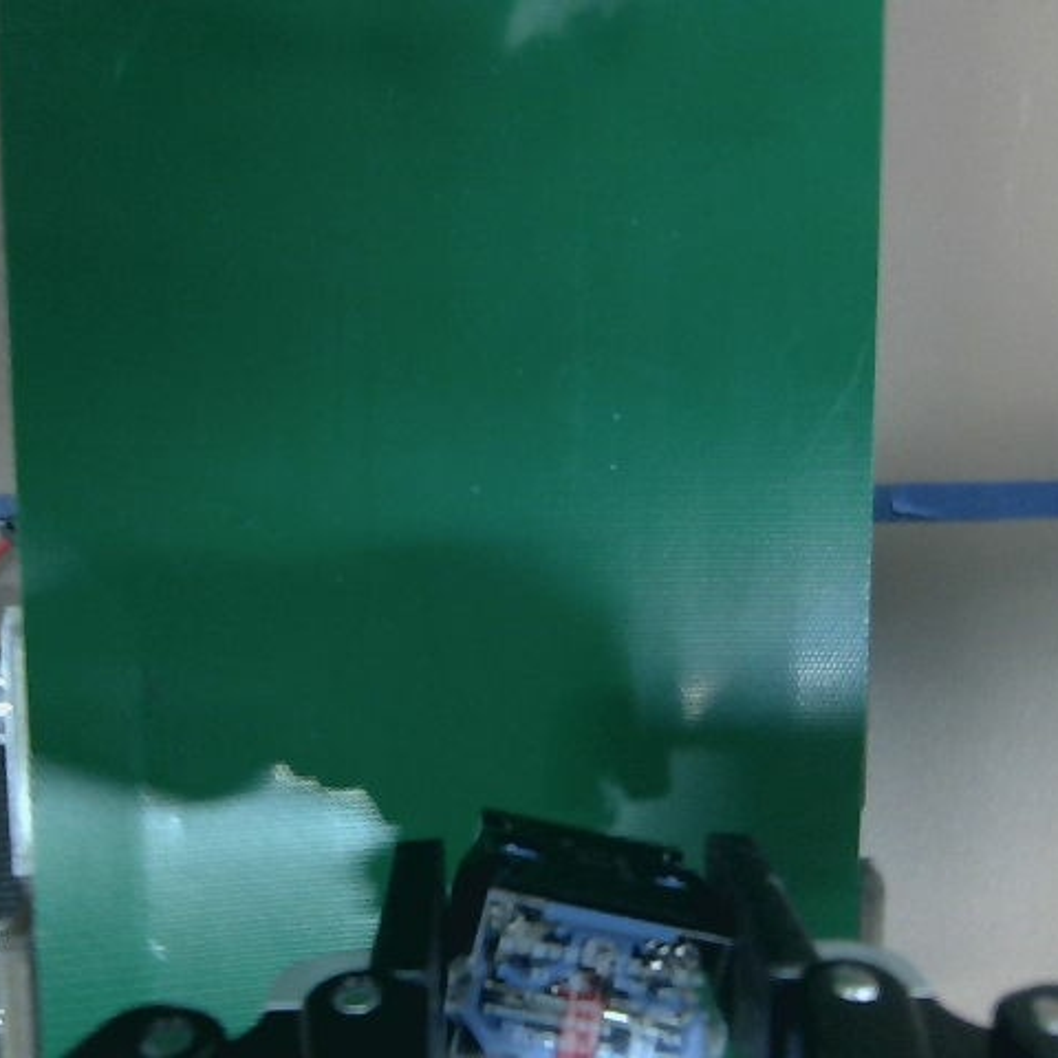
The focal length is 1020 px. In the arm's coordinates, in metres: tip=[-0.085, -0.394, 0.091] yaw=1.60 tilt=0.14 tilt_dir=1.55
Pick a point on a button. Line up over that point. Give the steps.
Button: pixel (587, 973)
Going straight down, the gripper lands at: (572, 898)
Offset right in the image ≈ -0.003 m
Offset up in the image ≈ 0.001 m
Image right, in the arm's axes = (cos(yaw), sin(yaw)) = (cos(1.60), sin(1.60)) = (-0.029, 1.000)
Image up, in the arm's axes = (-sin(yaw), cos(yaw)) = (-1.000, -0.029)
Move = offset right · image right + offset up · image up = -0.003 · (-0.029, 1.000) + 0.001 · (-1.000, -0.029) = (-0.001, -0.003) m
New position = tip + move = (-0.085, -0.394) + (-0.001, -0.003) = (-0.086, -0.397) m
Length of the move = √((-0.001)² + (-0.003)²) = 0.003 m
Lined up before the move (within 0.02 m)? 0.003 < 0.02, so yes
